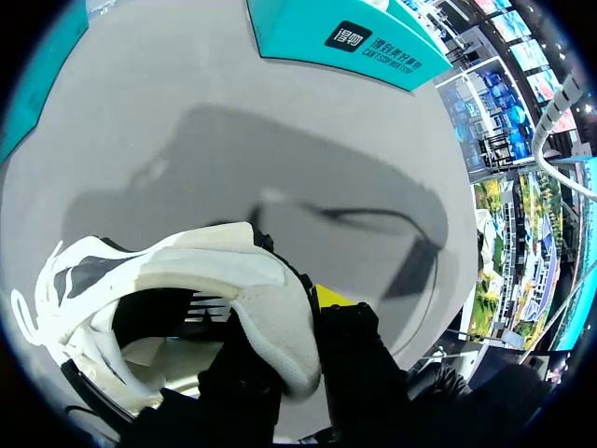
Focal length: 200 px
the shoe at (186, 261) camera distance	7.5 centimetres.
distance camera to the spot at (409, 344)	28.1 centimetres.
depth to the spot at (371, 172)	26.5 centimetres.
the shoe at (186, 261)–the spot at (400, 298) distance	30.8 centimetres.
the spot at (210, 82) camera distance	18.0 centimetres.
